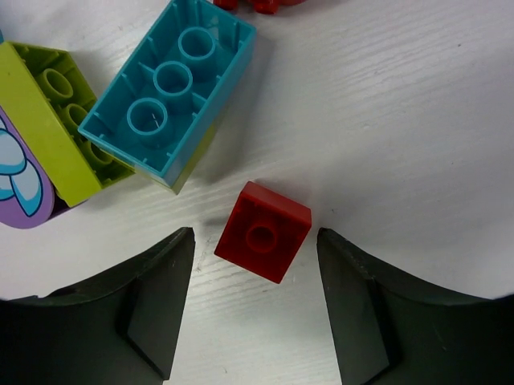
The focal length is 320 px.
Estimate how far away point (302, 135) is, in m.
0.137
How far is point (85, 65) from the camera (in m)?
0.143
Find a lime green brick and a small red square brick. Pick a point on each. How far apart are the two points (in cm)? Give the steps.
Lime green brick: at (46, 98), depth ≈ 11.9 cm
Small red square brick: at (268, 226), depth ≈ 12.9 cm
Difference across the image ≈ 9.8 cm
Depth difference = 12.9 − 11.9 = 1.0 cm
Distance = √(difference across the image² + depth difference²) = √(9.8² + 1.0²) = 9.9 cm
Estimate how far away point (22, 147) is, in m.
0.125
